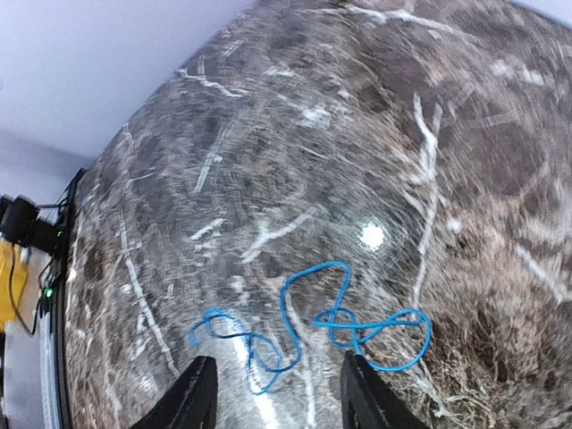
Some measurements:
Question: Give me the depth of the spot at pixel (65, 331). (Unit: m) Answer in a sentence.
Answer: The spot at pixel (65, 331) is at a depth of 0.371 m.

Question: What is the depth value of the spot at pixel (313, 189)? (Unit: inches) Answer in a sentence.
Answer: The camera sees the spot at pixel (313, 189) at a depth of 9.1 in.

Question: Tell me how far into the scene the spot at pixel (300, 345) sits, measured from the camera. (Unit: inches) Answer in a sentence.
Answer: From the lens, the spot at pixel (300, 345) is about 7.3 in away.

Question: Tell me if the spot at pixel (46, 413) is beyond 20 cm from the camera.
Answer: Yes

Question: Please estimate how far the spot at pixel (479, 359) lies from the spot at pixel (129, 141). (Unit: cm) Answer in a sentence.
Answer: From the spot at pixel (479, 359) to the spot at pixel (129, 141) it is 57.7 cm.

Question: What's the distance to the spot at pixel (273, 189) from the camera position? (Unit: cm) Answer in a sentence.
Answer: The camera sees the spot at pixel (273, 189) at a depth of 25.4 cm.

